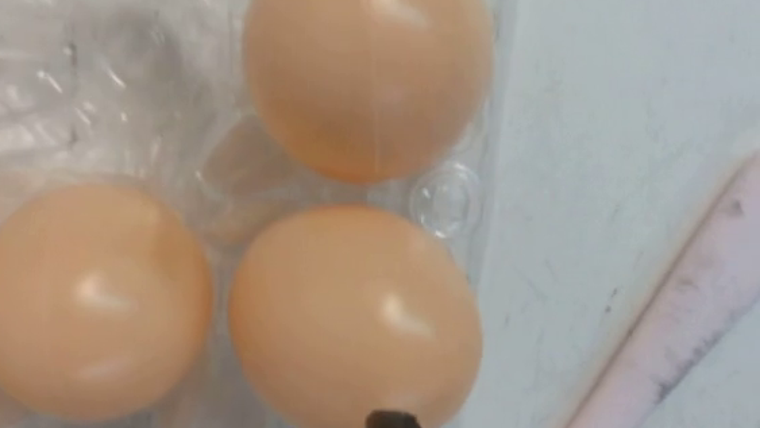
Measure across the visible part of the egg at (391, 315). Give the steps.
Real size ≈ 4.5 cm
Opposite edges: (237, 349), (474, 297)
Size in pixels = sqrt((474 - 237)^2 + (349 - 297)^2) = 243 px
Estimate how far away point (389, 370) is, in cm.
13.8
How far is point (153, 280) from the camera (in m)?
0.144
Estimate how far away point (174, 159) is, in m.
0.178
